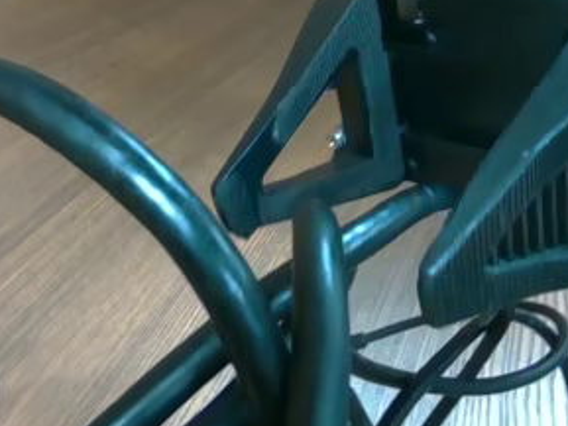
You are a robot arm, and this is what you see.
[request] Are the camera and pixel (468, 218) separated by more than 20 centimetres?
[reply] no
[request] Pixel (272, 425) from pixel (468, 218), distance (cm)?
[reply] Looks like 6.2 centimetres.
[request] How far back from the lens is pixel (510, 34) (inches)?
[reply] Approximately 6.3 inches.
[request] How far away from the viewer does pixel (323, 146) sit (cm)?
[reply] It's about 55.7 centimetres away.
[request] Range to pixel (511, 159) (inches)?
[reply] The camera is 4.8 inches from pixel (511, 159).
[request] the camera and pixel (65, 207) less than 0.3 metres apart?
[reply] no
